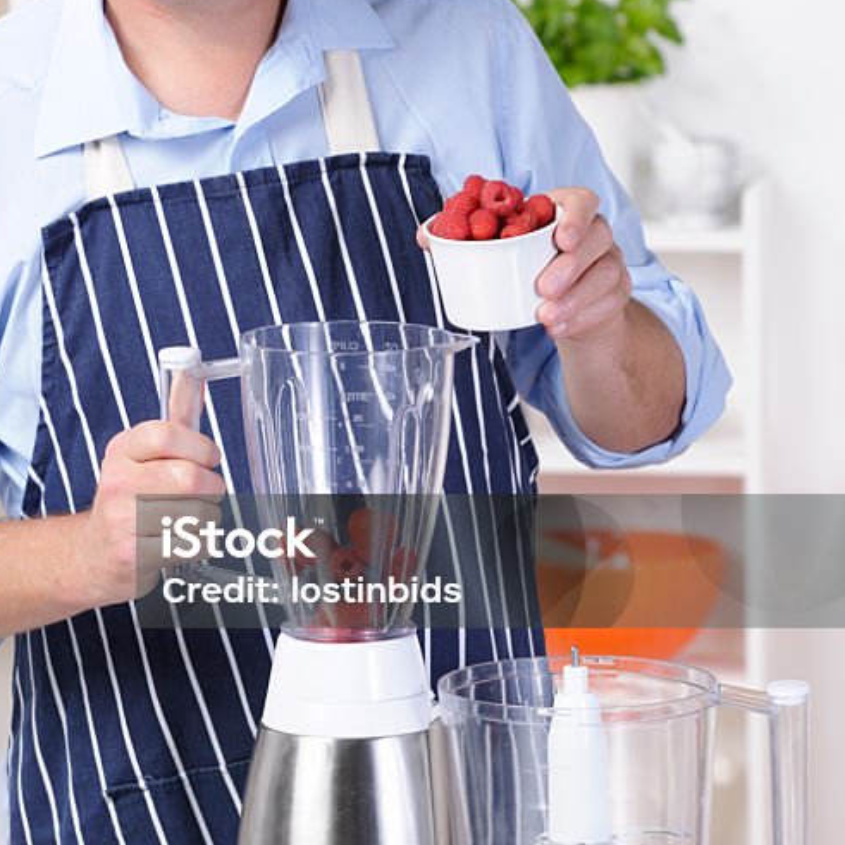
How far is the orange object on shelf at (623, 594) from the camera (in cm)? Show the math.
Edges: (544, 594), (721, 594)
Real span ≈ 27.6 cm
Span in pixels = 721 − 544 = 177 px
Focal length ≈ 2240 px
Depth = focal length × real span ÷ span in pixels = 2240 × 27.6 ÷ 177 = 349.3 cm
